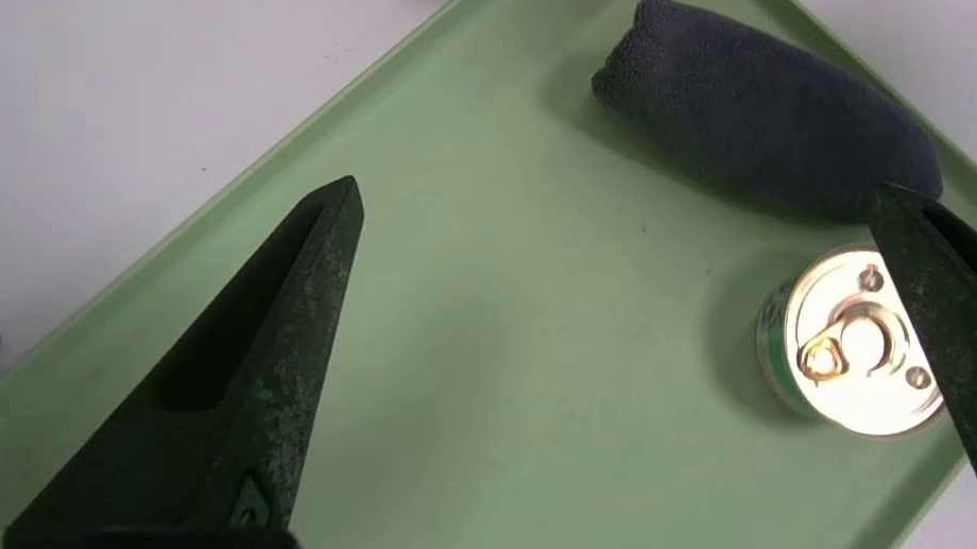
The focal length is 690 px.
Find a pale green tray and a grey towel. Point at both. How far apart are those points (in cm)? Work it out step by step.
Pale green tray: at (559, 444), depth ≈ 25.5 cm
Grey towel: at (776, 125), depth ≈ 23.7 cm
Gap across the image ≈ 13.8 cm
Depth gap = 25.5 - 23.7 = 1.8 cm
Total distance = sqrt(gap across the image^2 + depth gap^2) = sqrt(13.8^2 + 1.8^2) = 13.9 cm
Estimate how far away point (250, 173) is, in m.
0.27
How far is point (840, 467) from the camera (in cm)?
26.0
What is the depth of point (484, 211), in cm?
27.3
